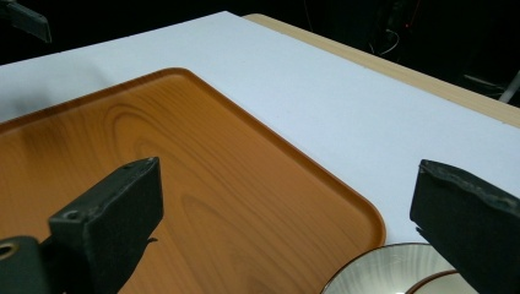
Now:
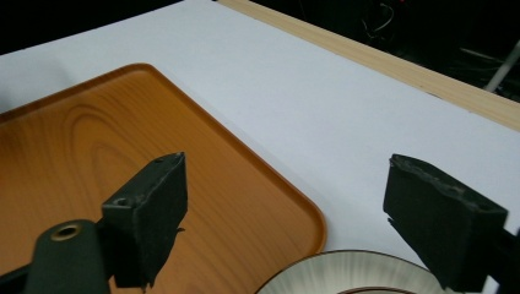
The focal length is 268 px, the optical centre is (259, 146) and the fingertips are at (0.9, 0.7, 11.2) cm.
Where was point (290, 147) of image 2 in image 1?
[332, 148]
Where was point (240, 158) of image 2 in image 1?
[286, 157]
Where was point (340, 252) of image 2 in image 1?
[406, 245]
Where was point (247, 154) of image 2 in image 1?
[292, 154]
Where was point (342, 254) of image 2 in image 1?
[409, 246]
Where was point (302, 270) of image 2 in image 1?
[370, 261]
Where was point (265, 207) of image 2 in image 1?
[317, 205]
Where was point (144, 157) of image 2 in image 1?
[188, 154]
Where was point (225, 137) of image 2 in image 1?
[268, 137]
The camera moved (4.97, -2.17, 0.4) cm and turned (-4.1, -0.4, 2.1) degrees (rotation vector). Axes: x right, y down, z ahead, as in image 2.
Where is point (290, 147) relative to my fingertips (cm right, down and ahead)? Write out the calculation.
In image 1: (332, 148)
Lens distortion: small
With the camera's turn undone = (332, 148) rotated by (4.1, 0.4, -2.1) degrees = (334, 126)
Parallax in x = 334 − 290 = 44 px
Pixels from centre = 334 − 259 = 75 px
Depth = (focal length × move right − pixels from centre × move ahead) / parallax = (268 × 4.97 − 75 × 0.4) / 44 = (1331.96 − 30) / 44 = 1301.96 / 44 = 29.6 cm
Right of the camera = (x − centre x) × depth / focal length = (290 − 259) × 29.6 / 268 = 3.4 cm
Down from the camera = (y − centre y) × depth / focal length = (147 − 146) × 29.6 / 268 = 0.1 cm
From the fingertips = (right, down, depth) − fingertips = (3.4, 0.1, 29.6) − (0.9, 0.7, 11.2) = (2.5, -0.6, 18.4) cm
If I closed now, would that point be between the fingertips? no
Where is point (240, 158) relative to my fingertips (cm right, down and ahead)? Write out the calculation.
In image 1: (286, 157)
Lens distortion: small
With the camera's turn undone = (286, 157) rotated by (4.1, 0.4, -2.1) degrees = (288, 137)
Parallax in x = 288 − 240 = 48 px
Pixels from centre = 288 − 259 = 29 px
Depth = (focal length × move right − pixels from centre × move ahead) / parallax = (268 × 4.97 − 29 × 0.4) / 48 = (1331.96 − 11.6) / 48 = 1320.36 / 48 = 27.5 cm
Right of the camera = (x − centre x) × depth / focal length = (240 − 259) × 27.5 / 268 = -1.9 cm
Down from the camera = (y − centre y) × depth / focal length = (158 − 146) × 27.5 / 268 = 1.2 cm
From the fingertips = (right, down, depth) − fingertips = (-1.9, 1.2, 27.5) − (0.9, 0.7, 11.2) = (-2.8, 0.5, 16.3) cm
If I closed now, would that point be between the fingertips? no
